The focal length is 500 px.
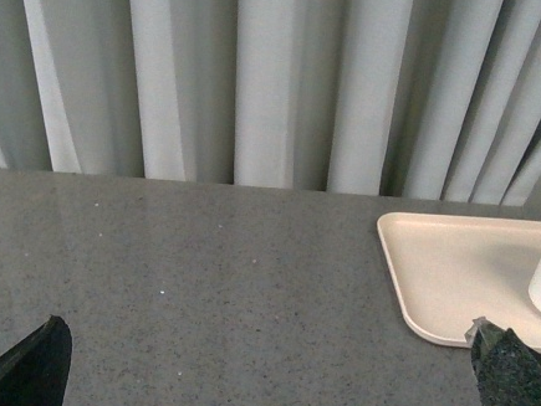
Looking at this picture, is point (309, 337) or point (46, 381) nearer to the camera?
point (46, 381)

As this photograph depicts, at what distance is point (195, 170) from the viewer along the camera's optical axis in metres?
0.711

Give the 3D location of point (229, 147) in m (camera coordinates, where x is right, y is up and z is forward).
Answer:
(-0.059, 0.079, 0.709)

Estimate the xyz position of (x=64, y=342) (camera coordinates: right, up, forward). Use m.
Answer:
(-0.040, -0.027, 0.092)

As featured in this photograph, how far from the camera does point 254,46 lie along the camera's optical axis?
60.1 cm

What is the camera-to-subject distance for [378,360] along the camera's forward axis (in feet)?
1.382

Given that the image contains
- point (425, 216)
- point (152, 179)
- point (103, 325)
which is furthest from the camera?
point (152, 179)

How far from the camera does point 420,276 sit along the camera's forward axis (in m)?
0.535

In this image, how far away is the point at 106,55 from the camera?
63.8 centimetres

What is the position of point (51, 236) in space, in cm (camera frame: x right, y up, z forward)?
(-25.5, -3.9, 55.4)

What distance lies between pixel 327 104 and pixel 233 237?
0.226 metres

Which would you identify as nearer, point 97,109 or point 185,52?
point 185,52

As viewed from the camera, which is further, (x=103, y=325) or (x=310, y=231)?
(x=310, y=231)

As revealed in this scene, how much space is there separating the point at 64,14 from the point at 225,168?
0.290 m

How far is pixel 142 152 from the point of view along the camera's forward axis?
71.5 centimetres

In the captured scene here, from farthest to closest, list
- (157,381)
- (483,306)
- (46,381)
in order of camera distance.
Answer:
(483,306) > (157,381) > (46,381)

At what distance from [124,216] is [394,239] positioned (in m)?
0.327

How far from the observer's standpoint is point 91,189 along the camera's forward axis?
666mm

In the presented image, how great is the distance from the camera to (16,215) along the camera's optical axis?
589mm

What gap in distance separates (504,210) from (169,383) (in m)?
0.519

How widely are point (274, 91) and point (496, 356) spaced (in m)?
0.563

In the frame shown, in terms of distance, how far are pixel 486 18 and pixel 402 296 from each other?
1.036 ft

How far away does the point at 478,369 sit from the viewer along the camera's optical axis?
0.099 metres
